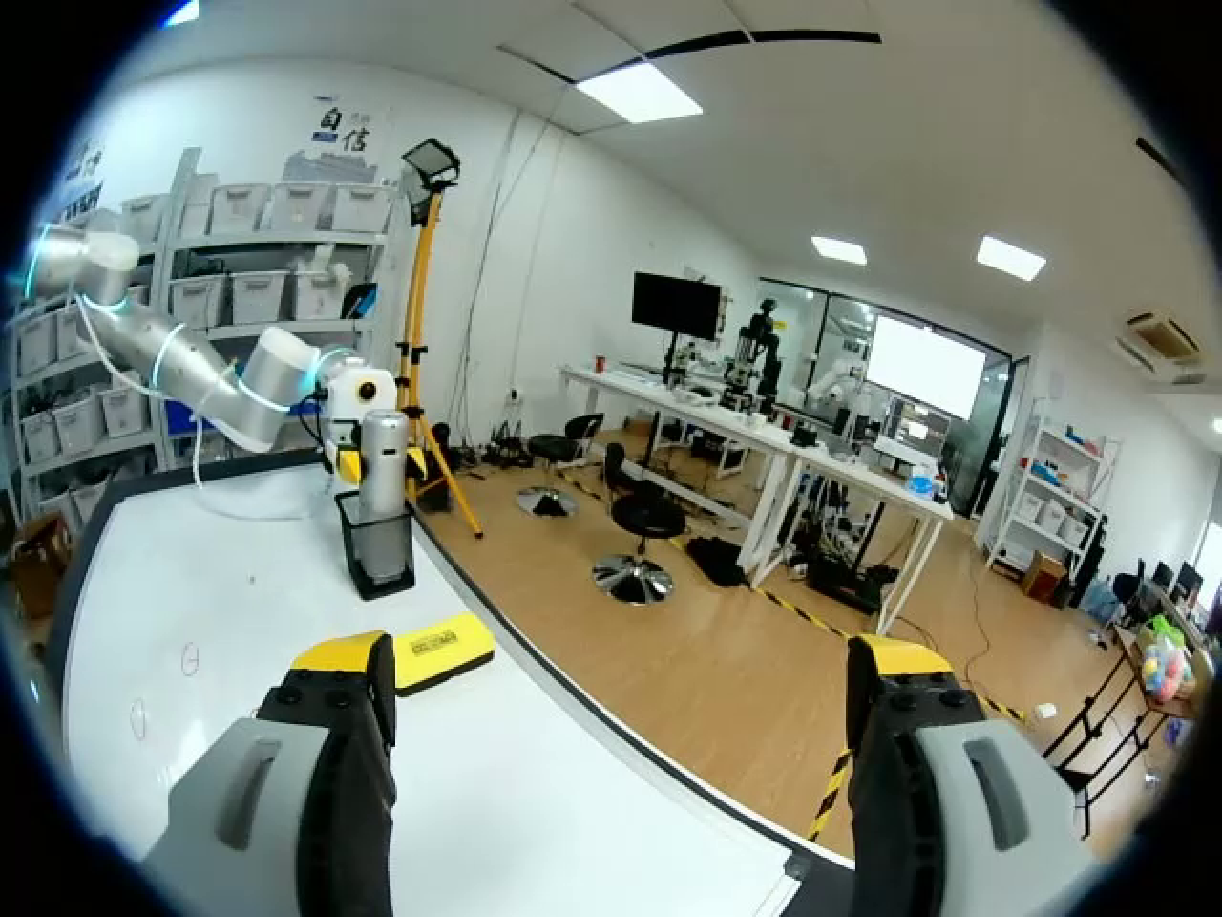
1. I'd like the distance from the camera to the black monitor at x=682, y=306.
approx. 235.6cm
